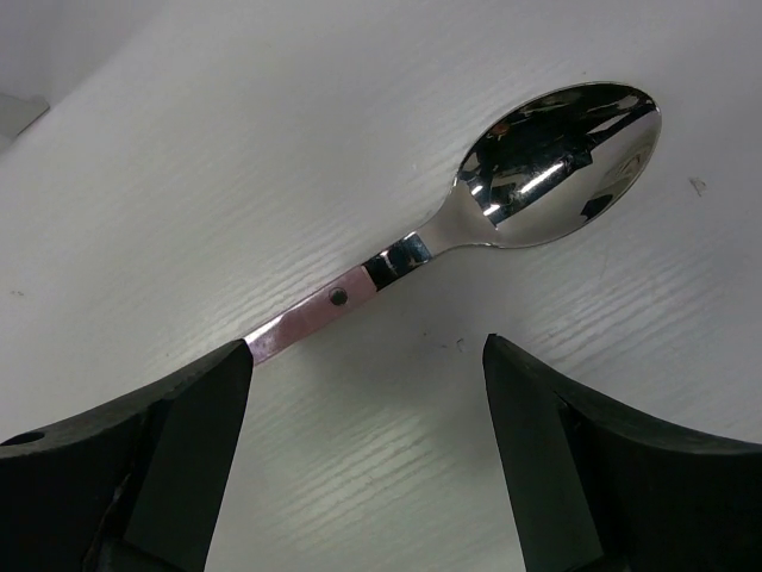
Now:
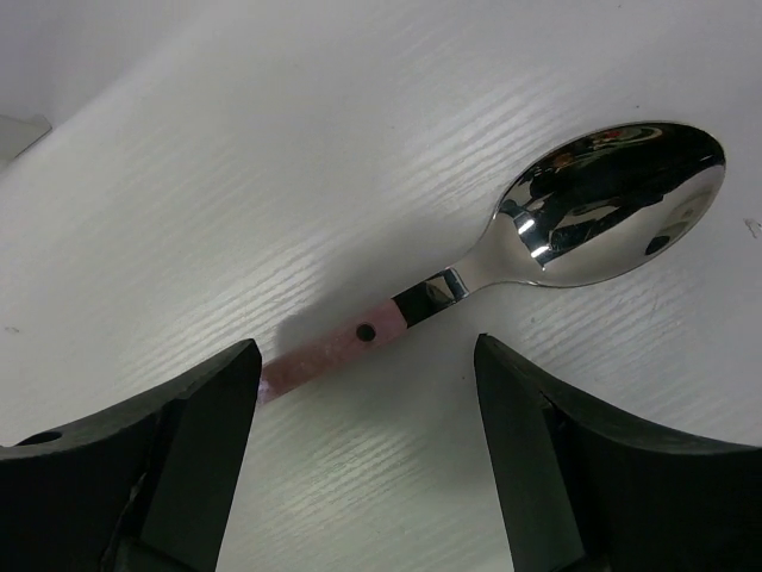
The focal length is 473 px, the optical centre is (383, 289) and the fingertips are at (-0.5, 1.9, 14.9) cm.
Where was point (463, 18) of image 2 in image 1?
out of view
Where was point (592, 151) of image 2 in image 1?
[525, 118]
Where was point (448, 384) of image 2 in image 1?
[424, 346]
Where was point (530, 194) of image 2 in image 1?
[477, 161]
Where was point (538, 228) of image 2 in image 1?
[489, 190]
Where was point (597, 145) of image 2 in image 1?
[526, 112]
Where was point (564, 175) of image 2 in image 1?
[511, 139]
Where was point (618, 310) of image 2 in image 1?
[569, 269]
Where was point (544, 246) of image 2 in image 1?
[495, 207]
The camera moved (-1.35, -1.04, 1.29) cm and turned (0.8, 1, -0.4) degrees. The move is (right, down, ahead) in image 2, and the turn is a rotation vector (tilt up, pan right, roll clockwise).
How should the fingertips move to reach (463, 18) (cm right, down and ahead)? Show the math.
In image 1: out of view, so can't triangulate
Depth ≈ 14.4 cm
Right of the camera ≈ 2.5 cm
Down from the camera ≈ -8.4 cm
From the fingertips = (right, down, depth) - fingertips = (2.5, -8.4, 14.4) - (-0.5, 1.9, 14.9) = (3.0, -10.3, -0.5) cm
Would the fingertips close on that exact spot? no
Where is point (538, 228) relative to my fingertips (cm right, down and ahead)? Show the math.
In image 1: (489, 190)
Lens distortion: small
With the camera's turn undone = (489, 190) rotated by (-0.8, -1, 0.4) degrees = (481, 198)
Parallax in x = 481 - 538 = -57 px
Pixels from centre = 481 - 383 = 98 px
Depth = (focal length · move right - pixels from centre · move ahead) / parallax = (473 · (-1.35) - 98 · 1.29) / (-57) = (-638.55 - 126.42) / (-57) = -764.97 / (-57) = 13.4 cm
Right of the camera = (x - centre x) · depth / focal length = (538 - 383) · 13.4 / 473 = 4.4 cm
Down from the camera = (y - centre y) · depth / focal length = (228 - 289) · 13.4 / 473 = -1.7 cm
From the fingertips = (right, down, depth) - fingertips = (4.4, -1.7, 13.4) - (-0.5, 1.9, 14.9) = (4.9, -3.6, -1.5) cm
Would the fingertips close on that exact spot? no
